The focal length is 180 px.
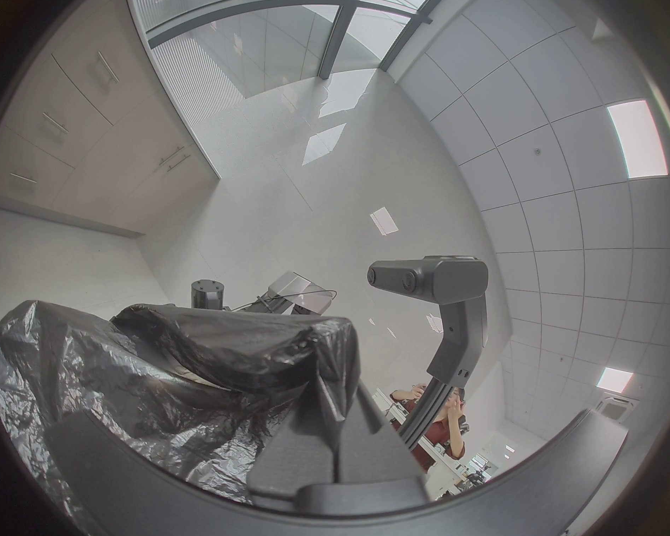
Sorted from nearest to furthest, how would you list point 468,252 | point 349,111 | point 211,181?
point 211,181
point 349,111
point 468,252

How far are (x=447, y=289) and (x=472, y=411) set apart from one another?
3.335m

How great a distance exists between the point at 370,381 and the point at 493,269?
6.571 feet

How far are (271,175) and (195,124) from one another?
80.4 centimetres

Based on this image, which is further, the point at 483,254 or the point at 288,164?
the point at 483,254

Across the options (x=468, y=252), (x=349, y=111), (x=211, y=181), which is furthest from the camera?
(x=468, y=252)

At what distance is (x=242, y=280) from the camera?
1130 millimetres

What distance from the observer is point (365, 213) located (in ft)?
4.473

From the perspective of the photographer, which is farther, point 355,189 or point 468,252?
point 468,252

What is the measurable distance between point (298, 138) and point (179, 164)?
858 mm

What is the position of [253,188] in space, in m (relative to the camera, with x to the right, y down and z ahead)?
(-0.553, -0.545, 1.132)

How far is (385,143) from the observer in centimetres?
141.3

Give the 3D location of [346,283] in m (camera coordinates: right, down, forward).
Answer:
(0.081, 0.114, 1.330)

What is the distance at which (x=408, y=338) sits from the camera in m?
1.500

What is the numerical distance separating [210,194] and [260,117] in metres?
0.722

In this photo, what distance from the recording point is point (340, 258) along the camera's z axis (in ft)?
4.311

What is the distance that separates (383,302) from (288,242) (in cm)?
85.8

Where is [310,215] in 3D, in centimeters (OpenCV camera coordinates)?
(-17.2, -36.2, 124.5)

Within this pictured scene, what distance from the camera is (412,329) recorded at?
4.957 ft

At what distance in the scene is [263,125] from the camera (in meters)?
1.125

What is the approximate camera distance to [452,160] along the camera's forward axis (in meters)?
1.663

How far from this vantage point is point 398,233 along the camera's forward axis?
56.93 inches
